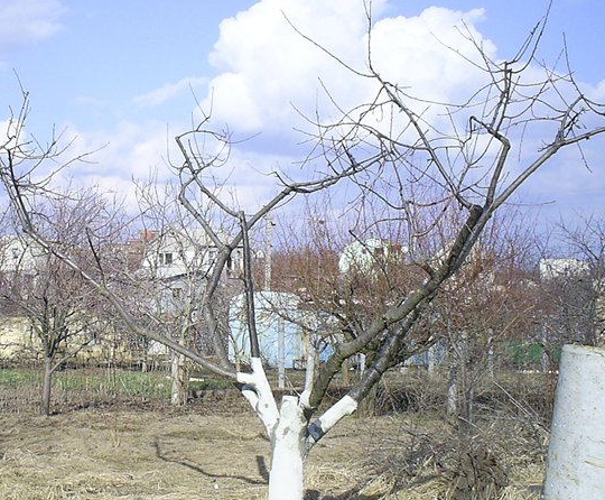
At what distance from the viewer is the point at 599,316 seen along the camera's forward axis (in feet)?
29.6

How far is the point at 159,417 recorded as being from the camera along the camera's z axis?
474 inches

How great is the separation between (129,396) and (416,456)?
26.6 feet

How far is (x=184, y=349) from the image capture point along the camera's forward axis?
16.3ft

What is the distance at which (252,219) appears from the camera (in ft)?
18.0

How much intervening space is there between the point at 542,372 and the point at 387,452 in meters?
3.29

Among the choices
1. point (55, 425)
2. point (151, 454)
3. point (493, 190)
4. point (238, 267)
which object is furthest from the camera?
point (238, 267)

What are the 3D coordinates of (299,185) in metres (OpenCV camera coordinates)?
(-0.02, -0.40, 5.25)

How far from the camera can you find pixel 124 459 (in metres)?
8.85

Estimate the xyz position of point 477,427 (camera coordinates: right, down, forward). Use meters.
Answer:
(1.44, 1.46, 6.92)

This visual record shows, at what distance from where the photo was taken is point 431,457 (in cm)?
627

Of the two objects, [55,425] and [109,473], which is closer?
[109,473]

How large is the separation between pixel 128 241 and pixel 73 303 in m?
4.31

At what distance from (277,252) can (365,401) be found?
13.6 feet

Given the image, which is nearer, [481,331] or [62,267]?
[481,331]

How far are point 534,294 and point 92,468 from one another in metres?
7.20

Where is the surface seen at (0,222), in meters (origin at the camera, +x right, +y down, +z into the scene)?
(-5.50, -0.50, 15.45)

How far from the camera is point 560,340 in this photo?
8900 mm

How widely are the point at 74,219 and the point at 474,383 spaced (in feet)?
27.9

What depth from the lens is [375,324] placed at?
4564 millimetres

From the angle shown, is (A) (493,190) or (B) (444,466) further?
(B) (444,466)

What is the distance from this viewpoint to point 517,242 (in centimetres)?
1343

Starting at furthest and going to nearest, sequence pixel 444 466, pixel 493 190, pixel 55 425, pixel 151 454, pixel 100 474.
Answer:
pixel 55 425 → pixel 151 454 → pixel 100 474 → pixel 444 466 → pixel 493 190
